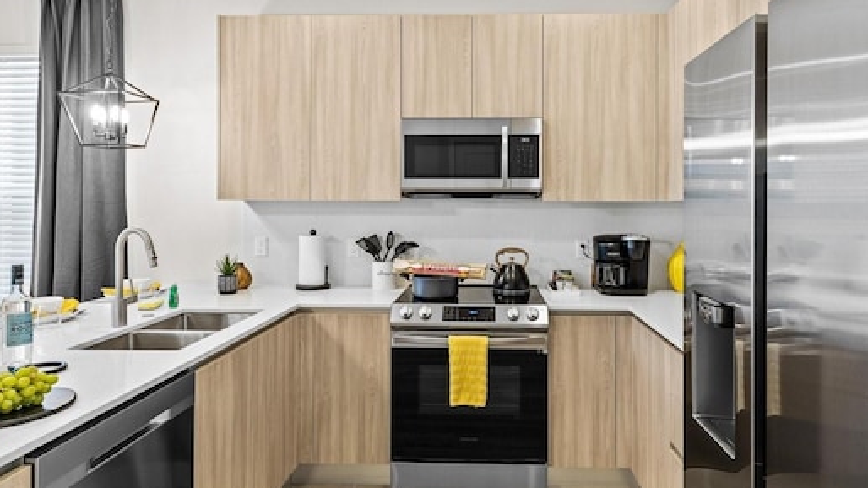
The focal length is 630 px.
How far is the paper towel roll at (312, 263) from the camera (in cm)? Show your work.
Edge pixels: (312, 229), (311, 290)
True size ≈ 33.2 cm
Apparent size = sqrt((312 - 311)^2 + (290 - 229)^2) = 61 px
Depth = focal length * true size / apparent size = 630 * 33.2 / 61 = 342.9 cm
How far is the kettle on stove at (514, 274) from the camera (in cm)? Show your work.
Edge pixels: (511, 246), (511, 302)
True size ≈ 28.1 cm
Apparent size = 302 - 246 = 56 px
Depth = focal length * true size / apparent size = 630 * 28.1 / 56 = 316.1 cm
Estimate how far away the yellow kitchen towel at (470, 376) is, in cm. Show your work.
Edge pixels: (468, 335), (468, 407)
True size ≈ 32.5 cm
Apparent size = 407 - 335 = 72 px
Depth = focal length * true size / apparent size = 630 * 32.5 / 72 = 284.4 cm
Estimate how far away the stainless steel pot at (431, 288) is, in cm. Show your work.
Edge pixels: (410, 286), (458, 288)
True size ≈ 23.4 cm
Apparent size = sqrt((458 - 410)^2 + (288 - 286)^2) = 48 px
Depth = focal length * true size / apparent size = 630 * 23.4 / 48 = 307.1 cm
